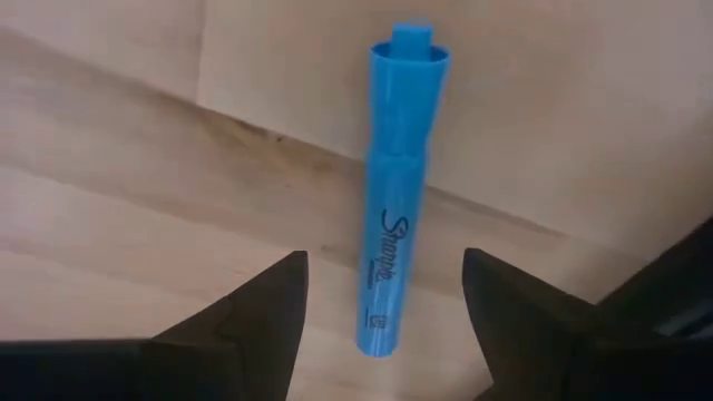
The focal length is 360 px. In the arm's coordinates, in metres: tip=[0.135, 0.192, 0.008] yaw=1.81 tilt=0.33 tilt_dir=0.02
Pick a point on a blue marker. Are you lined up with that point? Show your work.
Blue marker: pixel (409, 62)
Where the gripper would land: (387, 249)
Gap right in the image ≈ 0.002 m
Gap up in the image ≈ 0.057 m
Image right, in the arm's axes = (cos(yaw), sin(yaw)) = (cos(1.81), sin(1.81)) = (-0.237, 0.972)
Image up, in the arm's axes = (-sin(yaw), cos(yaw)) = (-0.972, -0.237)
Move = gap right × image right + gap up × image up = 0.002 × (-0.237, 0.972) + 0.057 × (-0.972, -0.237) = (-0.056, -0.012) m
Target = tip + move = (0.135, 0.192) + (-0.056, -0.012) = (0.079, 0.180) m
Distance to move = √((-0.056)² + (-0.012)²) = 0.057 m
Lined up (within 0.02 m)? 0.057 ≥ 0.02, so no
